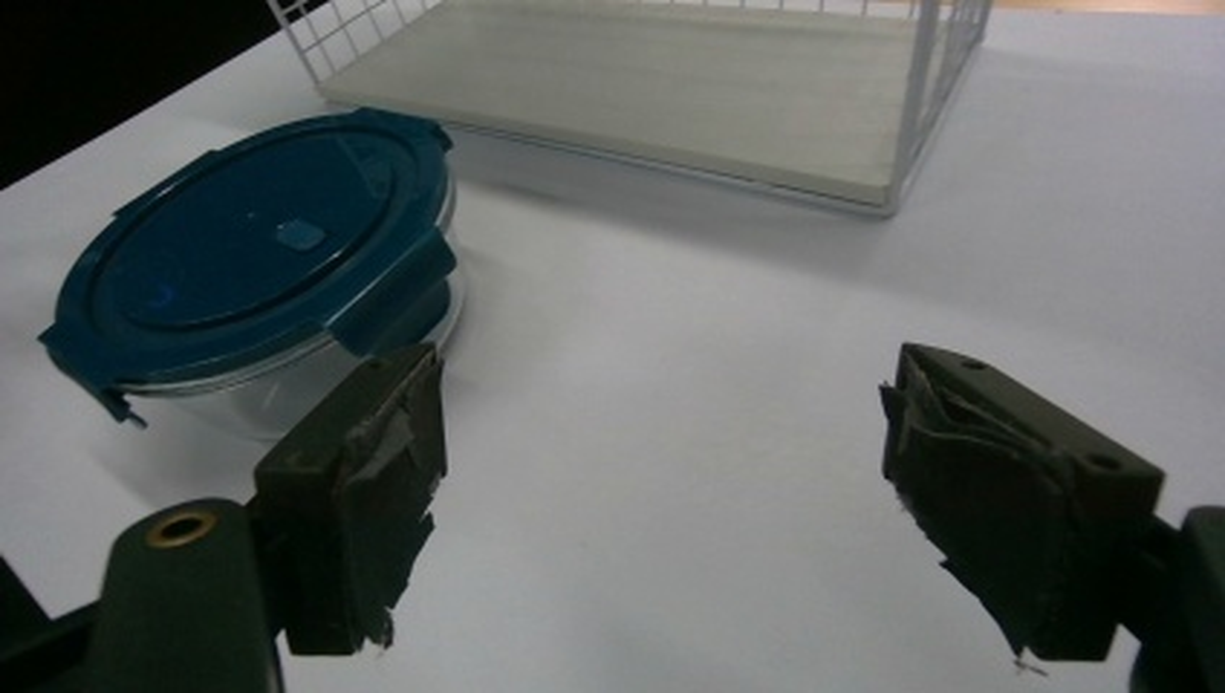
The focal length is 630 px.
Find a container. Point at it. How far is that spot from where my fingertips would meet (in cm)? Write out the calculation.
Where the fingertips would meet: pixel (661, 382), depth ≈ 11.2 cm
Container: pixel (267, 272), depth ≈ 20.9 cm
Ahead = object depth - fingertip depth = 20.9 - 11.2 = 9.7 cm
Right of the fingertips ≈ -12.4 cm
Down from the fingertips ≈ -3.1 cm
Total distance = sqrt(ahead^2 + right^2 + down^2) = sqrt(9.7^2 + (-12.4)^2 + (-3.1)^2) = 16.0 cm
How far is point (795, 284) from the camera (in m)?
0.255
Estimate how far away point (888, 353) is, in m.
0.226
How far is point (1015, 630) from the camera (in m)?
0.073
